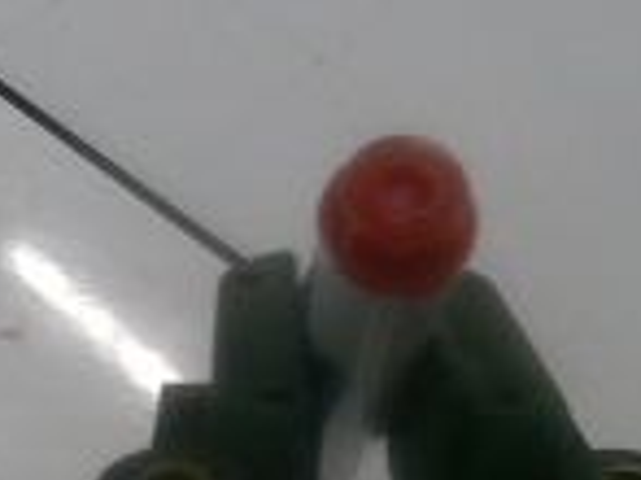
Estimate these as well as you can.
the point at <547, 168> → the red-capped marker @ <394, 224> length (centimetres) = 16.7
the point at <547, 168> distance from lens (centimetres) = 23.6
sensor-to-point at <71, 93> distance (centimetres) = 22.4
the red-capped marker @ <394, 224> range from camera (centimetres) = 7.7
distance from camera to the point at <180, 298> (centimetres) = 19.4
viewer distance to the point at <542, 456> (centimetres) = 7.5
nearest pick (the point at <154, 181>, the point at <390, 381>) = point at <390, 381>
